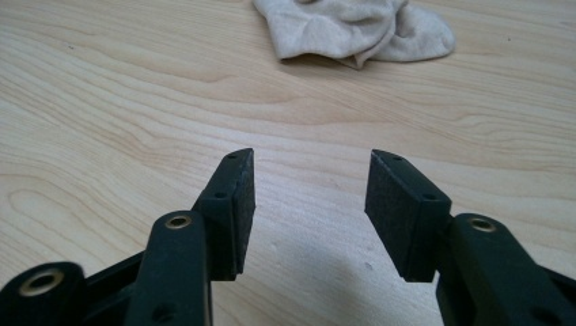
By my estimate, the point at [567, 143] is 6.3 inches from the camera.
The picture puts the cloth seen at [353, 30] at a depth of 7.6 inches.
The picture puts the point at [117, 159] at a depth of 6.5 inches.
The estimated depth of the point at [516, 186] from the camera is 5.7 inches.
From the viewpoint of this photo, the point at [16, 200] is 5.9 inches away.
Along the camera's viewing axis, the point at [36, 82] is 8.2 inches out.
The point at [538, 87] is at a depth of 7.4 inches.
